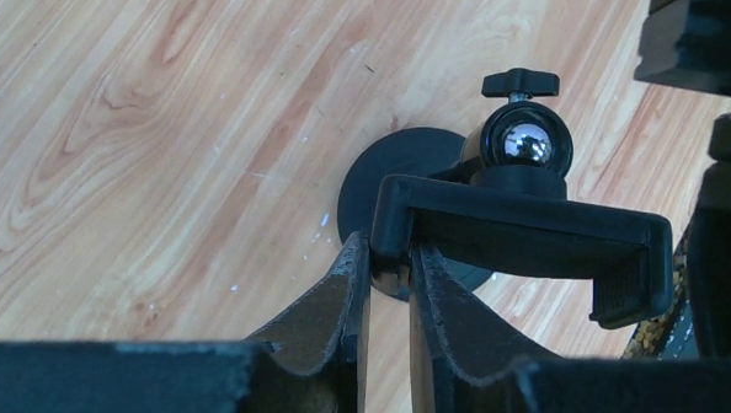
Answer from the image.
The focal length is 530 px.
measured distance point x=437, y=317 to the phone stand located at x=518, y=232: 4.6cm
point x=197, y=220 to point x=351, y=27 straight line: 16.3cm
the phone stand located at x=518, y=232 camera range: 12.7cm
